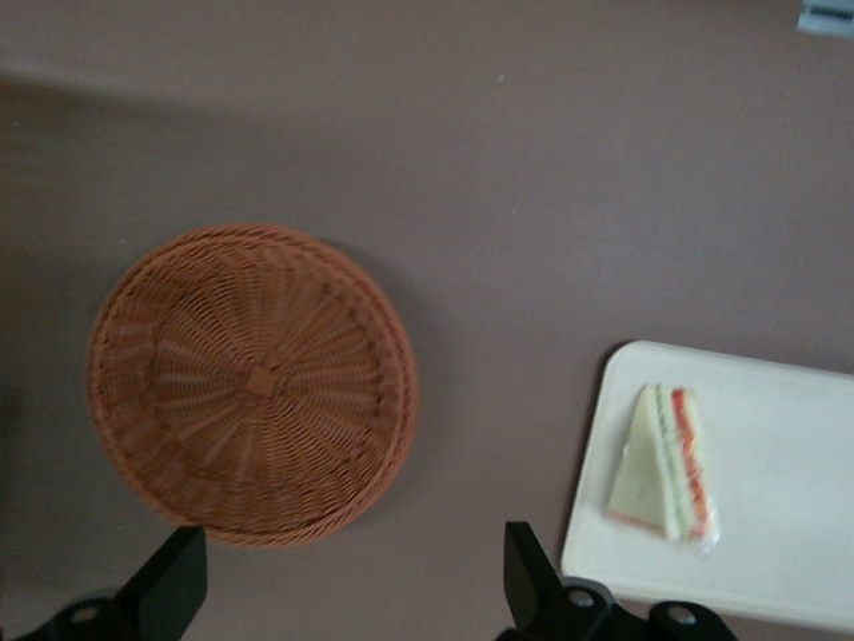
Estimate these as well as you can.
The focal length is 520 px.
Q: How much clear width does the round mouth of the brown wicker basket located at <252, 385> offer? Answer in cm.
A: About 27.2 centimetres.
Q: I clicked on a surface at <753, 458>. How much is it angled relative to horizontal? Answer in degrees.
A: About 0°.
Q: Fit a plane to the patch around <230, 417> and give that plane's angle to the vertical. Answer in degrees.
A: About 89°.
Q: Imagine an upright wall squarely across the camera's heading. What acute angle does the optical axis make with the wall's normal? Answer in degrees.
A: About 83°.
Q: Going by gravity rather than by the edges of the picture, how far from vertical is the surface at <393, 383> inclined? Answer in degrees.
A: About 31°.
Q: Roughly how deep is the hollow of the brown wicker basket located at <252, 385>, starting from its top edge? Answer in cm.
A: About 4.6 centimetres.
